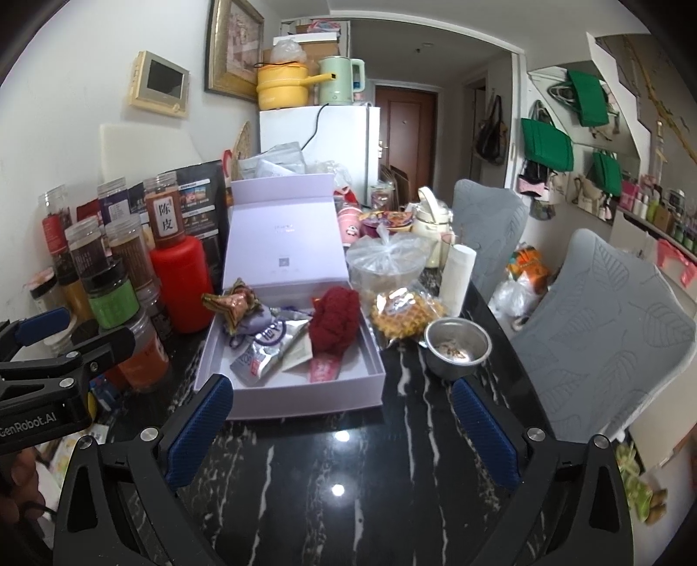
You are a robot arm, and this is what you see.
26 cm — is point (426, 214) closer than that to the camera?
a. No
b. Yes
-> a
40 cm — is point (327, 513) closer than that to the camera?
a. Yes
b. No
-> a
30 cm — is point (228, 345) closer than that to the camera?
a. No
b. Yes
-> a
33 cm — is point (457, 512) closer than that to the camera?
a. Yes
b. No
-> a
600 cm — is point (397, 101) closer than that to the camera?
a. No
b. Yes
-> b
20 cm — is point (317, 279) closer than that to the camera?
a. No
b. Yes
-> a
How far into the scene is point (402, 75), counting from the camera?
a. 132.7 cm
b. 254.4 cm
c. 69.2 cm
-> b
